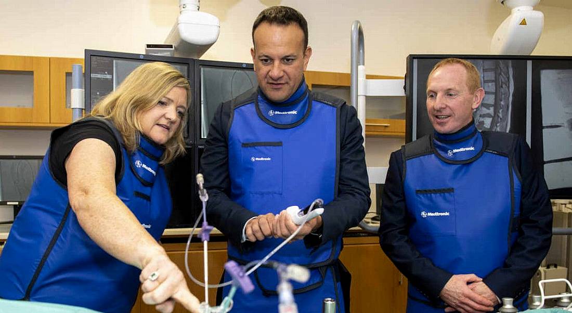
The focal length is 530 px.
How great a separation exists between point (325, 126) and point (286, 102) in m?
0.14

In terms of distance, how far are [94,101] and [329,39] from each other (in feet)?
8.45

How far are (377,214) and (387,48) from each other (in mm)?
1466

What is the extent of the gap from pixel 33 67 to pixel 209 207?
245cm

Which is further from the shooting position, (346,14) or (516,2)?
(346,14)

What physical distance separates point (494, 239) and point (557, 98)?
996mm

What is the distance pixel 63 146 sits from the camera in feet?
3.76

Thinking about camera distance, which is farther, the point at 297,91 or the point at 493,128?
the point at 493,128

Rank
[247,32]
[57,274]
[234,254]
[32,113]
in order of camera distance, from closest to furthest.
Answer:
[57,274]
[234,254]
[32,113]
[247,32]

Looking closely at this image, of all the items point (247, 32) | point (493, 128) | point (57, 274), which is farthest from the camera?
point (247, 32)

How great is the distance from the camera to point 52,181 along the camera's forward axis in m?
1.17

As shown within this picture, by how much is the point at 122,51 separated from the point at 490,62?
269 centimetres

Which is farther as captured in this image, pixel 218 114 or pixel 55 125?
pixel 55 125

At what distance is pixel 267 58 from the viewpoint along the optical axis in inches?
60.5

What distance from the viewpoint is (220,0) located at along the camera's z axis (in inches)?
163

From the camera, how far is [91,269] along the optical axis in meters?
1.19

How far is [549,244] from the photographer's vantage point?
1.73 meters

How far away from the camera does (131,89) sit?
134 centimetres

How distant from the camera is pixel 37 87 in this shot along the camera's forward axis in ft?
11.1

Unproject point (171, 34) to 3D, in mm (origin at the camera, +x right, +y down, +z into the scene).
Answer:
(-542, -579, 2508)

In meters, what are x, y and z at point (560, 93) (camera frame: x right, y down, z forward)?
(1.21, -0.28, 2.34)

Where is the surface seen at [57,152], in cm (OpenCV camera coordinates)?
(-50, -1, 116)

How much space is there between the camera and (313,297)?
1499mm
